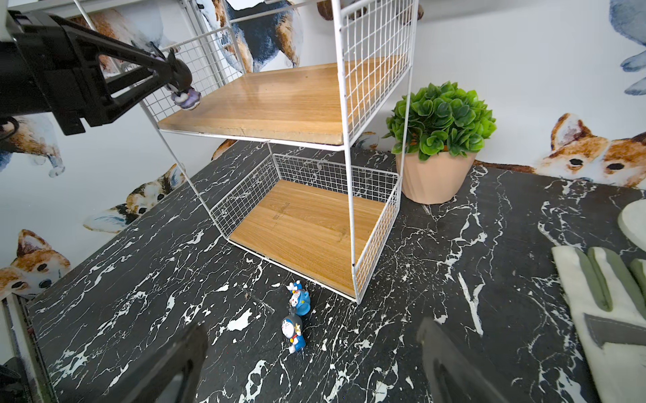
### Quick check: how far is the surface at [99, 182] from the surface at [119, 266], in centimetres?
24.1 centimetres

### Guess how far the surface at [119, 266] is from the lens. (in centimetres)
50.3 centimetres

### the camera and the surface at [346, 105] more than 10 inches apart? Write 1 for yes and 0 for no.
0

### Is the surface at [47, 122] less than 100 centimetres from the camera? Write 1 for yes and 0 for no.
1

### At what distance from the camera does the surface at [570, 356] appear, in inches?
9.9 inches

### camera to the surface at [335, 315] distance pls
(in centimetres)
33.3 centimetres

